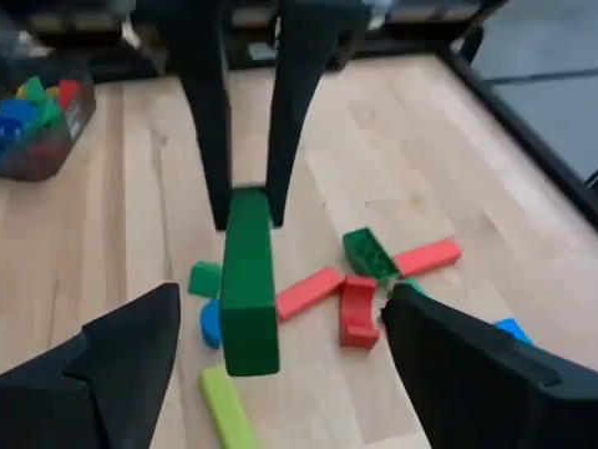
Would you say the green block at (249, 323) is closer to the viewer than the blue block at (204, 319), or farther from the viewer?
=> Closer
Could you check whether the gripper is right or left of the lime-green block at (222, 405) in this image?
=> Right
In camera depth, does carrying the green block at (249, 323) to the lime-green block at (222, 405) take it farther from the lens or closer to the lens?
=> Farther
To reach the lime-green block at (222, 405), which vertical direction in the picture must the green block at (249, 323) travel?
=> Down
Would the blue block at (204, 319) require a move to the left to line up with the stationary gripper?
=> No
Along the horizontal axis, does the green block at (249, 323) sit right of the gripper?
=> No
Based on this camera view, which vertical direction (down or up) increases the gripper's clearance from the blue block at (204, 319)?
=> Up
